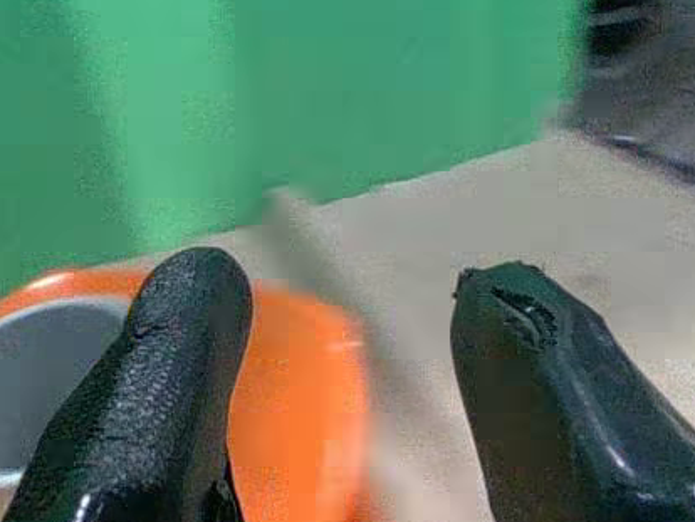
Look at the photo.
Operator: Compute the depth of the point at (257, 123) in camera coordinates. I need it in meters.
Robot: About 0.410 meters.
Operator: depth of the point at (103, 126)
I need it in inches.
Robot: Somewhere near 14.8 inches.
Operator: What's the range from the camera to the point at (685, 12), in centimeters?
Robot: Approximately 86.9 centimeters.
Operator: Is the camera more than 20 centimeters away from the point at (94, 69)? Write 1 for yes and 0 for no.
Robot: 1
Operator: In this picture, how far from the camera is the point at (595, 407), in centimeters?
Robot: That's 6.6 centimeters.
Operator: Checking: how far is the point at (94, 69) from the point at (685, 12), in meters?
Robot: It comes to 0.785 meters.
